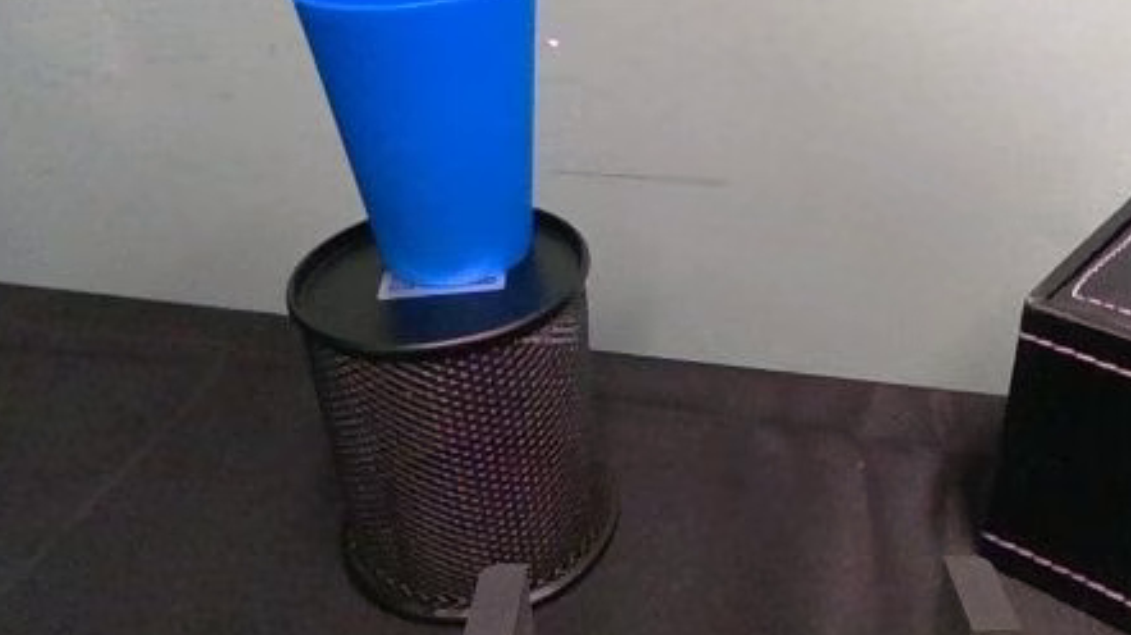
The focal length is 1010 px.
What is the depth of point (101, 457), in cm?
36.7
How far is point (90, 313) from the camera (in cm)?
45.3
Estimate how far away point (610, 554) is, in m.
0.318
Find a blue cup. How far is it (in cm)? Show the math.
Pixel: (420, 32)
Edge pixels: (333, 116), (530, 116)
Size in pixels = 530 - 333 = 197 px
Actual size ≈ 5.0 cm
Distance from the camera = focal length × actual size / size in pixels = 1010 × 5.0 / 197 = 25.6 cm
